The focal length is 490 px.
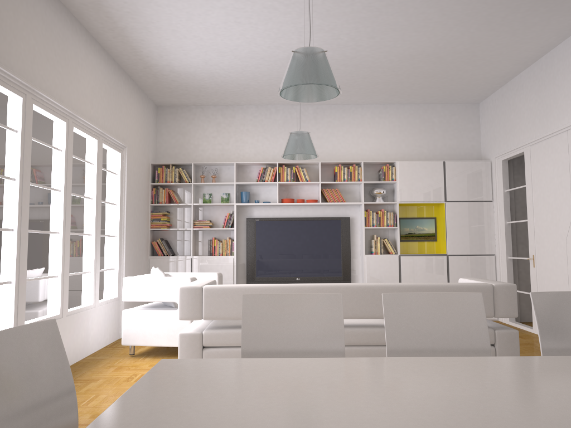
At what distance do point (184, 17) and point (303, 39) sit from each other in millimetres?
1357

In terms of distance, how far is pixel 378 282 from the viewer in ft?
24.9

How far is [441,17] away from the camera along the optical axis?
5112mm

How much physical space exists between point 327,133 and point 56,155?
4.58 metres

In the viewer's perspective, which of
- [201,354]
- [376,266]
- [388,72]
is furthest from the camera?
[376,266]

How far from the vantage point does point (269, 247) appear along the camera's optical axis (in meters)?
7.86

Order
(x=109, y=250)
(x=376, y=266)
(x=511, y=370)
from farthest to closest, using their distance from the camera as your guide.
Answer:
(x=376, y=266)
(x=109, y=250)
(x=511, y=370)

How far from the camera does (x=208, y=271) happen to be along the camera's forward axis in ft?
25.0

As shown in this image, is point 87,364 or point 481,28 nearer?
point 87,364

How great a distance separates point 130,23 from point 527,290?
6.56 metres

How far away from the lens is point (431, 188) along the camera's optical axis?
772 centimetres

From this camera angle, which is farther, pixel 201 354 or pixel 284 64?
pixel 284 64

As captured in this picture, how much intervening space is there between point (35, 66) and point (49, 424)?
12.0 feet

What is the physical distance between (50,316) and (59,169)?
4.54 feet

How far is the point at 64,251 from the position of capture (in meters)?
4.76

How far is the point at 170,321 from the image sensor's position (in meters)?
5.13

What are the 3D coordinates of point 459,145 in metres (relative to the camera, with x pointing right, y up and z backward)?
(2.87, 0.96, -8.17)

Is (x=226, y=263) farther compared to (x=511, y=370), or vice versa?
(x=226, y=263)

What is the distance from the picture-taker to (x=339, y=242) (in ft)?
25.8

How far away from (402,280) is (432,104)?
9.75 feet

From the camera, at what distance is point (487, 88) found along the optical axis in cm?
742

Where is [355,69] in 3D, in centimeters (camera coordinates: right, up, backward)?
(93, 179, -659)

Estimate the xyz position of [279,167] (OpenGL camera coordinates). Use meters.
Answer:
(-0.09, 0.57, -7.82)
